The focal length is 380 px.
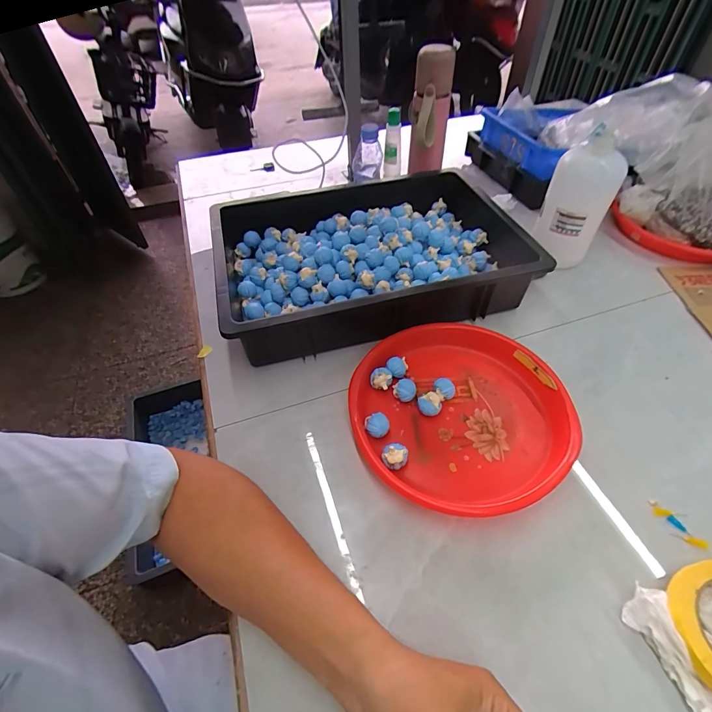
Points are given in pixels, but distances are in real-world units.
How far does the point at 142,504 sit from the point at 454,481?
0.982 ft

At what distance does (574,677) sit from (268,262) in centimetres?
59.3

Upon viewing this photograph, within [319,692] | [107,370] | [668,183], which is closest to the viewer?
[319,692]

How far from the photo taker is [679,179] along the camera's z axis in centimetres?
64.7

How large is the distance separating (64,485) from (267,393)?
0.256 metres

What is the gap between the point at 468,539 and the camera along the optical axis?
0.380 m

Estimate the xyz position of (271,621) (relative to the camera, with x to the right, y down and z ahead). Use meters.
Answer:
(-0.067, 0.211, 0.304)

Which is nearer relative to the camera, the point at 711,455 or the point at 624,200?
the point at 711,455

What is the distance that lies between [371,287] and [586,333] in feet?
1.053

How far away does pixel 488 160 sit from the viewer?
2.738 feet

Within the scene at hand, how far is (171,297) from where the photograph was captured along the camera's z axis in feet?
5.388

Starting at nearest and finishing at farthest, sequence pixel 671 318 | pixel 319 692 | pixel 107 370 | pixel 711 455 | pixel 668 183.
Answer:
pixel 319 692
pixel 711 455
pixel 671 318
pixel 668 183
pixel 107 370

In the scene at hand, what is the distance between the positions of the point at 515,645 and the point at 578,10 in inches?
102.76

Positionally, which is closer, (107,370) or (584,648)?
(584,648)

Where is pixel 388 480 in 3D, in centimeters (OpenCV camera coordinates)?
(3.3, 12.7, 38.9)

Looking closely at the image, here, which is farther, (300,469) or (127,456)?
(300,469)

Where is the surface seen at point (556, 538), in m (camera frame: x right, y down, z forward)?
(0.198, 0.181, 0.379)

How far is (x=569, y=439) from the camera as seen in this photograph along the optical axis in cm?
41.4

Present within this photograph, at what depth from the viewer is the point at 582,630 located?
33.0cm

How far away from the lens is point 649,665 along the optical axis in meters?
0.312

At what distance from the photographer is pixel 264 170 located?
0.888 m

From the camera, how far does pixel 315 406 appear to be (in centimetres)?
48.8

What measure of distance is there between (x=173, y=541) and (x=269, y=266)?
0.408 m
